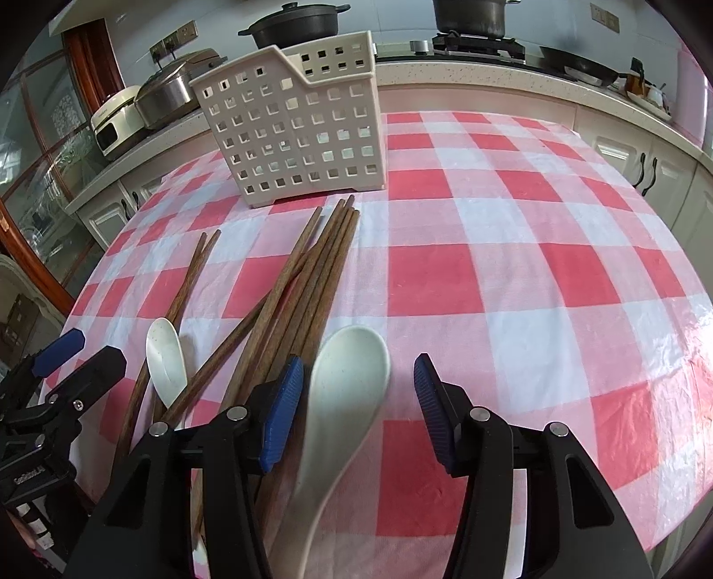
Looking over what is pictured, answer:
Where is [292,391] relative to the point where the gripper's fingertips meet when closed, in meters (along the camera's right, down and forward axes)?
(-0.028, 0.002, -0.026)

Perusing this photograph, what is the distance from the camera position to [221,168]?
0.375 metres

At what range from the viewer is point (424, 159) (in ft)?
0.870

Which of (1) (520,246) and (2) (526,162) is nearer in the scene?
(1) (520,246)

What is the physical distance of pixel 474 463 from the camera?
0.062m

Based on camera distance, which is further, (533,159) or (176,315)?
(533,159)

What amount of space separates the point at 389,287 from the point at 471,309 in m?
0.051

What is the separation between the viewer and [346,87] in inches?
6.24

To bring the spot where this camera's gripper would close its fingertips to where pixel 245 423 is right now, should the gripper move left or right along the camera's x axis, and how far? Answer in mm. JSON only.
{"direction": "left", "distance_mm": 36}

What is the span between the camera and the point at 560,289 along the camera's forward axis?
5.58 inches

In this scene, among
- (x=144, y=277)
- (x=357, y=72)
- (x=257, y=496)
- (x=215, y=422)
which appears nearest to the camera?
(x=215, y=422)

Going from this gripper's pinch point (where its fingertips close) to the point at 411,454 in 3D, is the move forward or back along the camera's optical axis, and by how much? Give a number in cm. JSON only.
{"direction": "back", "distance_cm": 2.3}

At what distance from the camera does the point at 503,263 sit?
16.2 centimetres

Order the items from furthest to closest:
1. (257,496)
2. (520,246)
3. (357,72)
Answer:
(357,72) → (520,246) → (257,496)

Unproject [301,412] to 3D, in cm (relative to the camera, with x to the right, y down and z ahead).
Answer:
(-2.8, 5.7, 12.2)

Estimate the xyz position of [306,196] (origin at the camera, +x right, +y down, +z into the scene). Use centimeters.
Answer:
(-4.9, -9.4, 24.9)

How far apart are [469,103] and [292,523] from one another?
1.839 feet

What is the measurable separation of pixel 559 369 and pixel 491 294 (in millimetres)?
60

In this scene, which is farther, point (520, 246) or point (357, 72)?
point (357, 72)

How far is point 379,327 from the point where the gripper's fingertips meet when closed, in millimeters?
30

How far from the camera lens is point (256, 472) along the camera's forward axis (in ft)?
0.209

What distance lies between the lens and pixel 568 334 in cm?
12.3

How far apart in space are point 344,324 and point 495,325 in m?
0.085

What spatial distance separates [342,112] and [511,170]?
18.2 centimetres

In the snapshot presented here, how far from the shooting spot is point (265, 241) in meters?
0.216

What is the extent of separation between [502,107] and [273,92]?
0.416 metres

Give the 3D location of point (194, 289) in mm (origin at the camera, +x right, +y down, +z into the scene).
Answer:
(-134, -4, 198)
